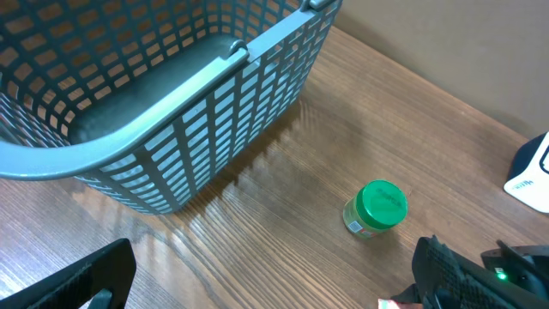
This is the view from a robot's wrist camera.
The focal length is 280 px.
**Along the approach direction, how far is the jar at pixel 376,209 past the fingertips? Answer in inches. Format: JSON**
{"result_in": 9.2}

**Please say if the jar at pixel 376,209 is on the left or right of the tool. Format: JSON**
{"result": "right"}

